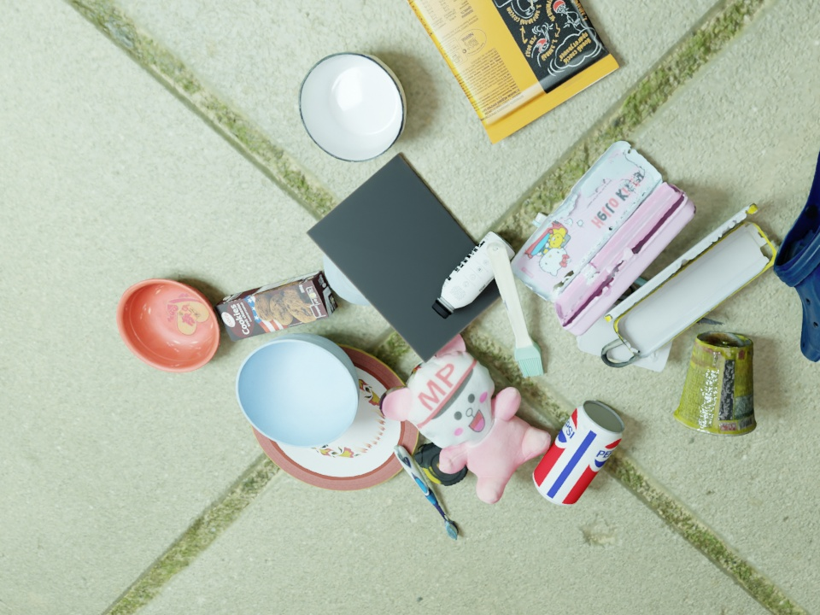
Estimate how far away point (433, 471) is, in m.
1.042
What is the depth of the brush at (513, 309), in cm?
94.7
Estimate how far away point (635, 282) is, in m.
0.930
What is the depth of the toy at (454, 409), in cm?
100.0
